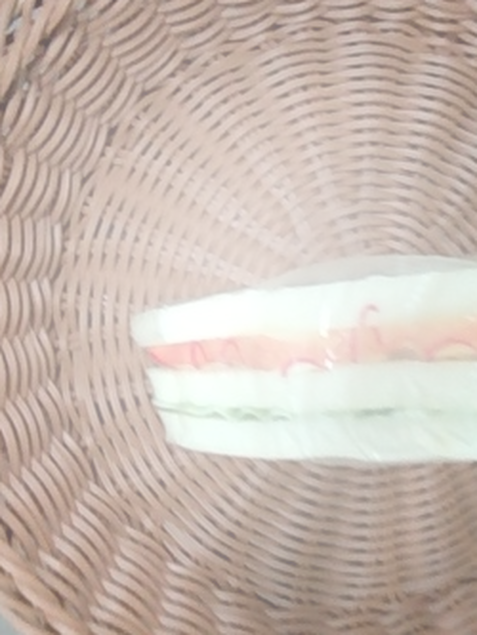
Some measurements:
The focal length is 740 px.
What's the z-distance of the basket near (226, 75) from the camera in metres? 0.267 metres, roughly.
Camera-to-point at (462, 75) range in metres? Close to 0.271 metres.
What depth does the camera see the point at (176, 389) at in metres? That's 0.211 metres.
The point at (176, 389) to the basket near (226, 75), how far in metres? The distance is about 0.120 metres.
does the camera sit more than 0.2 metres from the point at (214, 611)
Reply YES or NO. YES
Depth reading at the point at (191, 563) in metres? 0.267 metres or so.
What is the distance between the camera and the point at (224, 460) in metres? It's roughly 0.266 metres from the lens.
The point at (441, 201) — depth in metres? That's 0.273 metres.
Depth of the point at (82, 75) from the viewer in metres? It's about 0.243 metres away.
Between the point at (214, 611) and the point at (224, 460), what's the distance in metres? Somewhere around 0.053 metres.
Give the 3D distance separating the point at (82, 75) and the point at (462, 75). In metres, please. My estimate is 0.135 metres.
